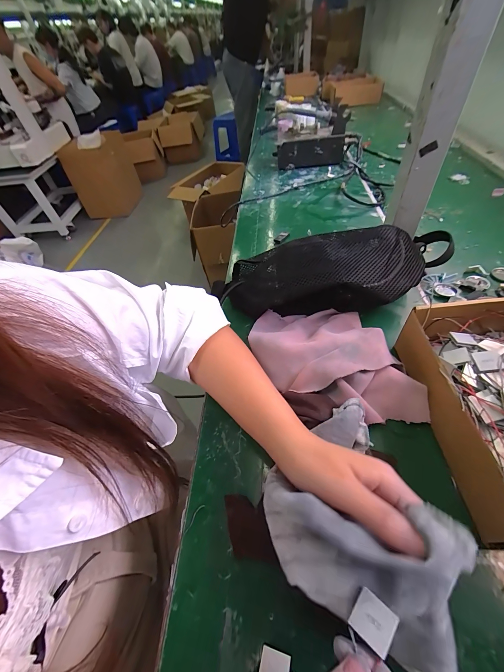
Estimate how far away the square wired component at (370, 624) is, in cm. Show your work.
Opposite edges: (364, 587), (384, 660)
Actual size ≈ 4.1 cm
Apparent size = √((384 - 364)² + (660 - 587)²) = 76 px
Focal length ≈ 270 px
Distance = focal length × actual size / apparent size = 270 × 4.1 / 76 = 14.6 cm
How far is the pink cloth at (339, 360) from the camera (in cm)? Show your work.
Opposite edges: (249, 332), (427, 395)
Actual size ≈ 22.0 cm
Apparent size = √((427 - 249)² + (395 - 332)²) = 189 px
Distance = focal length × actual size / apparent size = 270 × 22.0 / 189 = 31.4 cm
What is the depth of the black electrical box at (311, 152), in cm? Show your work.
Opposite edges: (277, 156), (343, 149)
Actual size ≈ 18.6 cm
Apparent size = √((343 - 277)² + (156 - 149)²) = 66 px
Distance = focal length × actual size / apparent size = 270 × 18.6 / 66 = 76.1 cm
